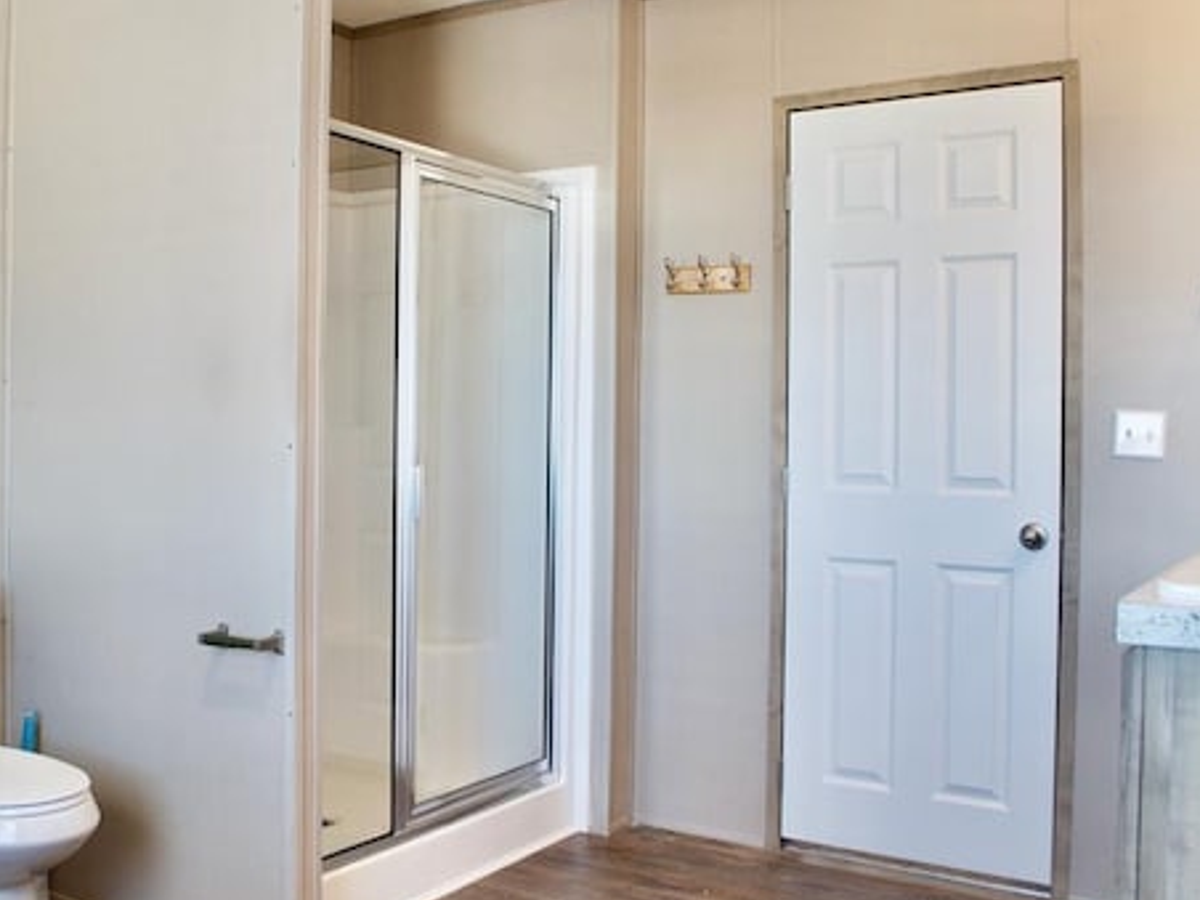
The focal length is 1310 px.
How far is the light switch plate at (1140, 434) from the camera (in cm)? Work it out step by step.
Endpoints: (1113, 434), (1167, 434)
Physical span ≈ 12.6 cm
Apparent span = 1167 - 1113 = 54 px
Depth = focal length · physical span / apparent span = 1310 · 12.6 / 54 = 305.7 cm
